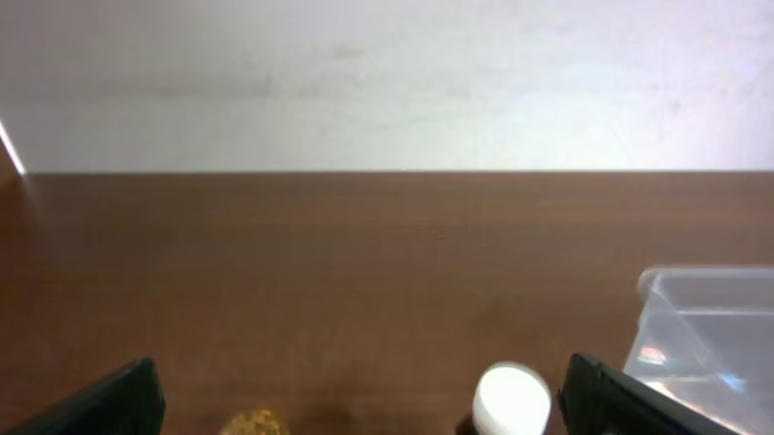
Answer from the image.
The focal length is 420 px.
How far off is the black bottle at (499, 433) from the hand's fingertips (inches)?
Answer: About 4.1 in.
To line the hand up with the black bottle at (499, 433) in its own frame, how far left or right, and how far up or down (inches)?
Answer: Right by 2.2 in and down by 3.0 in.
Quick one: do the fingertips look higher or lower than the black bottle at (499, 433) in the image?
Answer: Higher.
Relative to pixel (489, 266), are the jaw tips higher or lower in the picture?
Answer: Lower.
